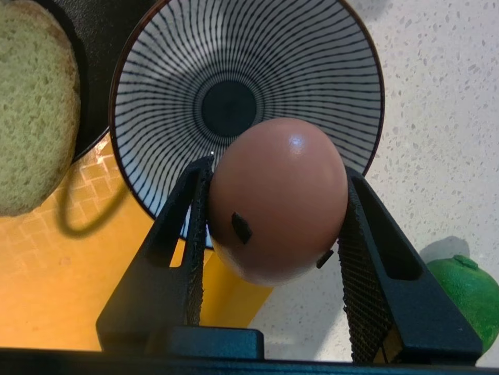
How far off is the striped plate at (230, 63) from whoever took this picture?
~16.3 cm
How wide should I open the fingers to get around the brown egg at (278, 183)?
~4.1 cm
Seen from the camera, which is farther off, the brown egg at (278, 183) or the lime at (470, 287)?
the lime
